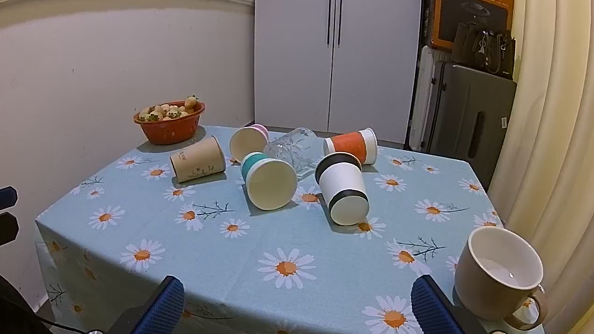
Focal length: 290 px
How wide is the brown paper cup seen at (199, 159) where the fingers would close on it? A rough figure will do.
approx. 58 mm
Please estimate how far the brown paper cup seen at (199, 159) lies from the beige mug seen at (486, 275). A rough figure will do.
approx. 444 mm
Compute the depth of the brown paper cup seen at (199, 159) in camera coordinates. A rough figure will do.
approx. 464 mm
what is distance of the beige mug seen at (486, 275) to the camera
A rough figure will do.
approx. 217 mm
